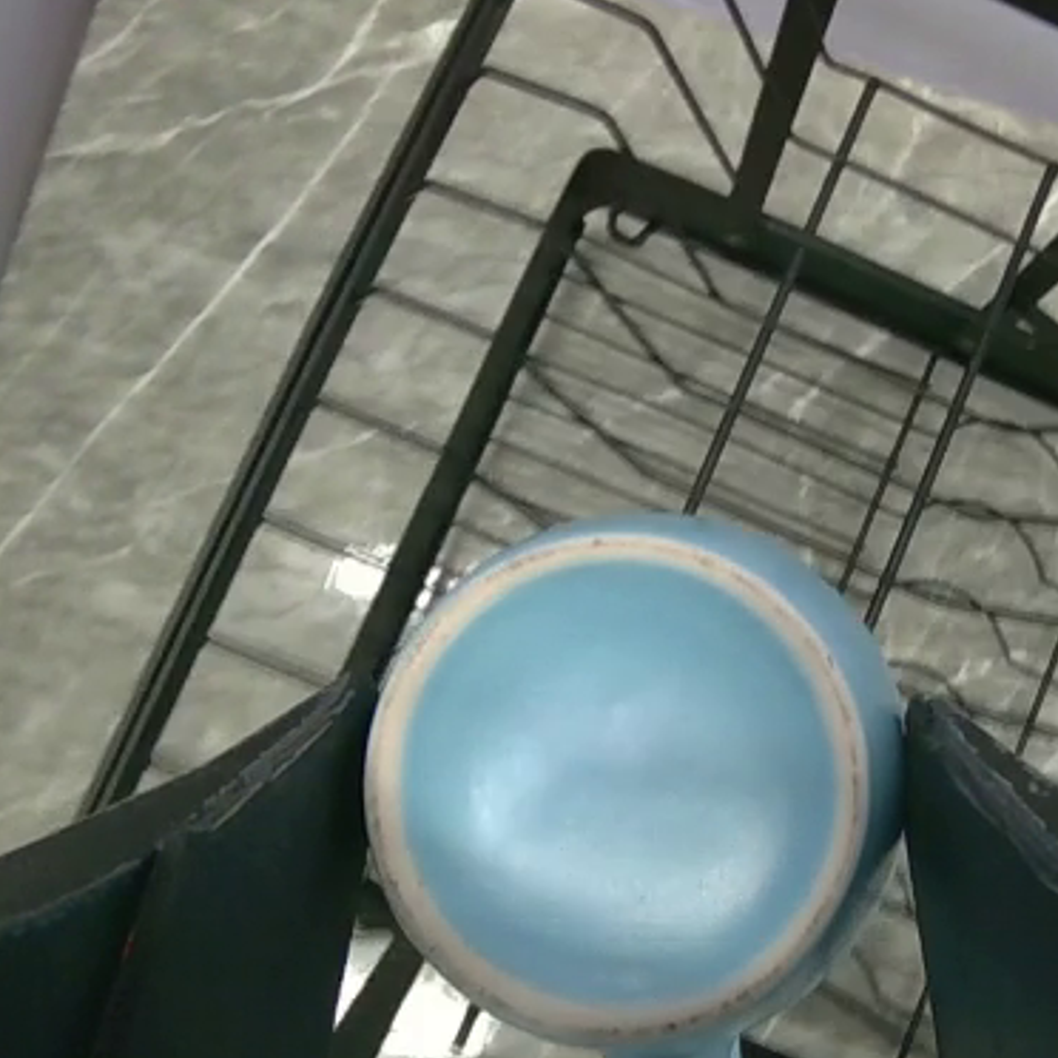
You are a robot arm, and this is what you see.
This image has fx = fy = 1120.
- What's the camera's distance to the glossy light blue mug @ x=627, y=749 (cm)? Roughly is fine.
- 12 cm, roughly.
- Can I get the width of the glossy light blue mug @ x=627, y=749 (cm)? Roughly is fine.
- It's about 6 cm across.
